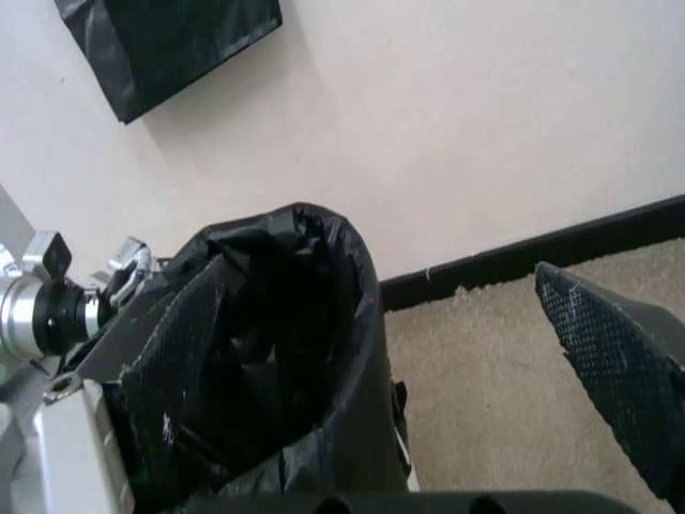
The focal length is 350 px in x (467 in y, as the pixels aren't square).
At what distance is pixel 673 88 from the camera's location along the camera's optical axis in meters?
0.44

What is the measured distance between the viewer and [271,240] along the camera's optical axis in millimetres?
349

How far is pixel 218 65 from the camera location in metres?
0.48

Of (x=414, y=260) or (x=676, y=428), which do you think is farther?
(x=414, y=260)

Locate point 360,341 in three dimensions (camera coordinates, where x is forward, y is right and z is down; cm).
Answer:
(23.2, 1.5, 4.2)

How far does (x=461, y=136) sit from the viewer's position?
1.681 ft

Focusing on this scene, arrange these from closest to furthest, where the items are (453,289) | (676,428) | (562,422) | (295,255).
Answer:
(676,428)
(295,255)
(562,422)
(453,289)

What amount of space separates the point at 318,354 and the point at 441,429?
0.712 ft

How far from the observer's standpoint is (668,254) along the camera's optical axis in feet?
1.66

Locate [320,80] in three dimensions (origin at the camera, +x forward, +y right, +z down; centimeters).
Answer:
(51.2, -2.5, -19.5)

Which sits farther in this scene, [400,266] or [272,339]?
[400,266]

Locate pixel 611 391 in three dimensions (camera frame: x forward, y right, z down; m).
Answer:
(0.084, 0.068, 0.025)

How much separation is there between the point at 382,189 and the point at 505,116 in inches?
7.72

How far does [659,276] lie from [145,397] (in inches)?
25.77

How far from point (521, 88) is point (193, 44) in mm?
452

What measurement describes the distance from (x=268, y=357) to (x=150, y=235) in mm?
447

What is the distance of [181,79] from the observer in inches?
19.44

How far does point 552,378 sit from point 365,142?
14.39 inches

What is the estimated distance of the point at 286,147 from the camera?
57.0cm

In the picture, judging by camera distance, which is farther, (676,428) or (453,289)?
(453,289)

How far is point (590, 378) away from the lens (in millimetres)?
91

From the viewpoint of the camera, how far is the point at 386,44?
47.5cm

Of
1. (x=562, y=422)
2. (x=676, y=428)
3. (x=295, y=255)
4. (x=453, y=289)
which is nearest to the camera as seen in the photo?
(x=676, y=428)
